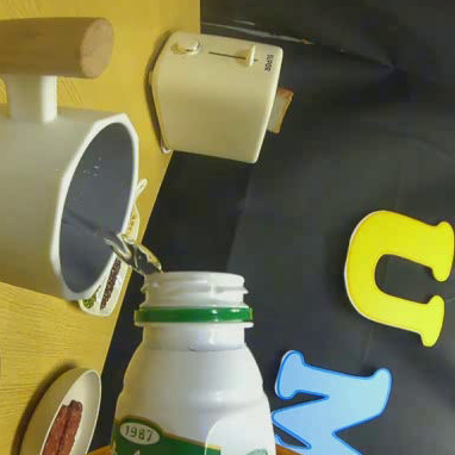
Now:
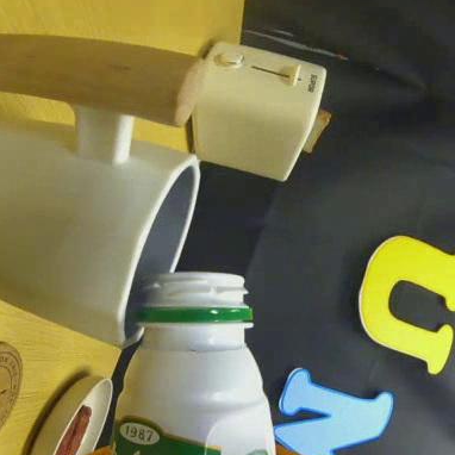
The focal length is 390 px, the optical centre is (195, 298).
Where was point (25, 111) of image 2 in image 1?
out of view
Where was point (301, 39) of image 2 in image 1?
[264, 28]
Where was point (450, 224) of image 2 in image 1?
[430, 196]
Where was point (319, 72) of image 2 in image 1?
[275, 51]
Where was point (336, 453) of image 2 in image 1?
[338, 434]
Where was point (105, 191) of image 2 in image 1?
[34, 147]
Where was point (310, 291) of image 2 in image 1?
[294, 272]
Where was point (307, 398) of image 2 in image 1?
[303, 380]
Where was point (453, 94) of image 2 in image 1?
[419, 68]
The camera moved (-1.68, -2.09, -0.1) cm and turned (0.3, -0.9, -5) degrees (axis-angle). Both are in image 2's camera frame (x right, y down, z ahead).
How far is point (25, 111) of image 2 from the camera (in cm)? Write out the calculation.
In image 1: out of view, so can't triangulate
Estimated depth ≈ 16.4 cm
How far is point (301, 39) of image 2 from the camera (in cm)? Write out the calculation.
In image 1: (264, 28)
Lens distortion: too large to triangulate
Estimated depth ≈ 69.9 cm
